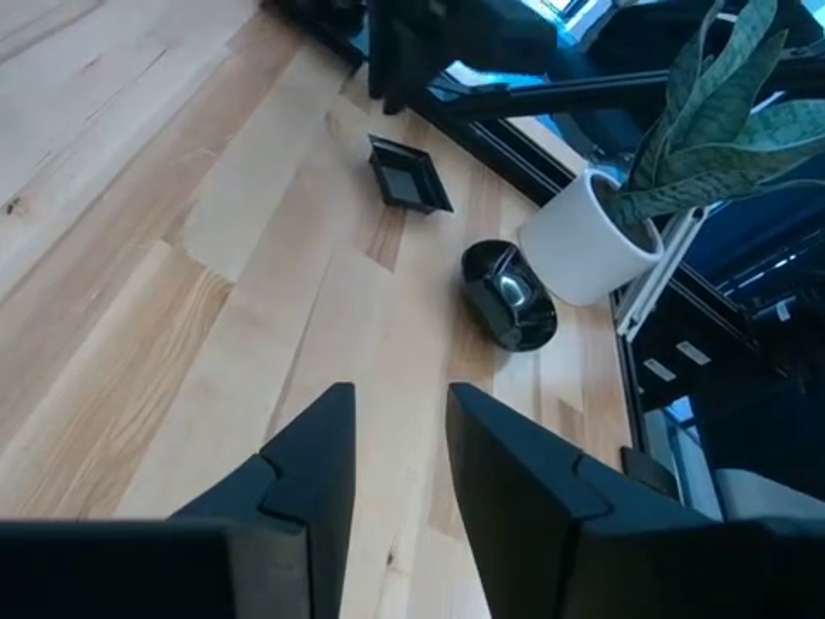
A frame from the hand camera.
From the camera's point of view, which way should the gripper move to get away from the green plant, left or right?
left
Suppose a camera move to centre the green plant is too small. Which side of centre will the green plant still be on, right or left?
right
